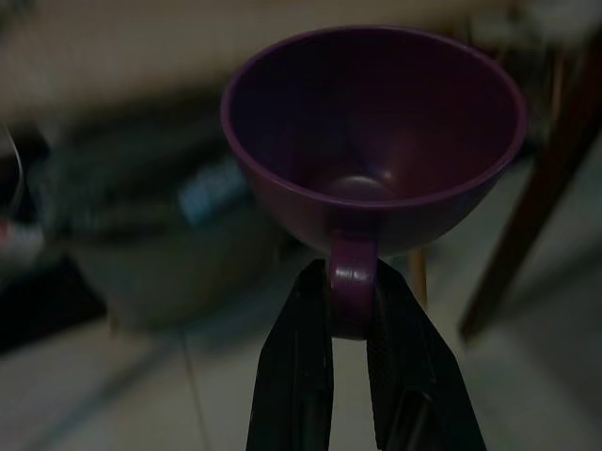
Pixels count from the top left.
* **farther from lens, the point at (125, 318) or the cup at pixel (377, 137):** the point at (125, 318)
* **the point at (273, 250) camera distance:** 34.6 in
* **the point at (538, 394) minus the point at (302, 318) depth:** 29.4 in
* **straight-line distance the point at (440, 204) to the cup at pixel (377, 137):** 3.3 in
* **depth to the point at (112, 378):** 35.0 in
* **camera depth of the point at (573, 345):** 34.3 in
